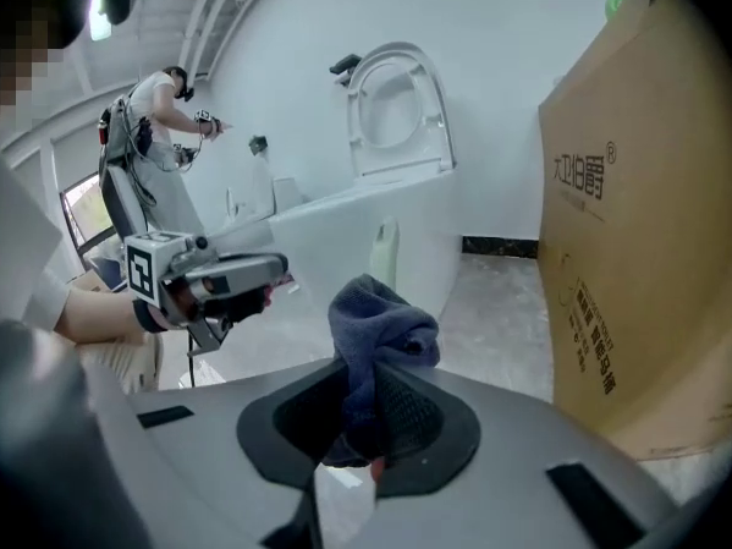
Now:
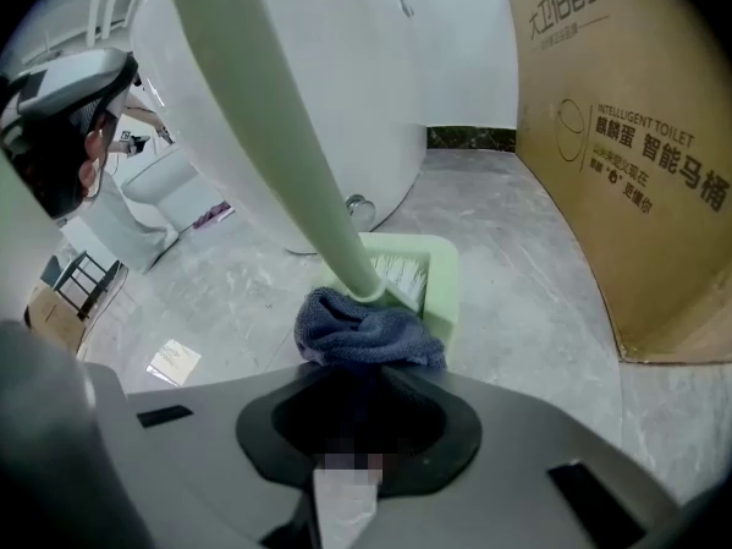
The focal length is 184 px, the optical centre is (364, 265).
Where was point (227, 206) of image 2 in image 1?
[292, 279]
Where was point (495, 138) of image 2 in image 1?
[520, 248]
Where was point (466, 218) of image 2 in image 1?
[476, 345]
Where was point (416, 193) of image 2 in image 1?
[446, 314]
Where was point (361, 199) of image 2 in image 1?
hidden
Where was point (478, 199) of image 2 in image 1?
[490, 326]
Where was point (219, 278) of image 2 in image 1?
[303, 357]
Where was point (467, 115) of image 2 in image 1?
[497, 228]
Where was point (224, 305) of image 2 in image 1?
hidden
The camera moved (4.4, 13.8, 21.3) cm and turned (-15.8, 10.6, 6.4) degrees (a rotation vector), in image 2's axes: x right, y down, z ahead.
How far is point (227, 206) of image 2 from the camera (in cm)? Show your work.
Match in image 1: (292, 279)
Lens distortion: too large to triangulate
Depth by eye ≈ 74.6 cm
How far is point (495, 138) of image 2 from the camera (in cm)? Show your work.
Match in image 1: (520, 248)
Lens distortion: too large to triangulate
Depth by eye ≈ 54.5 cm
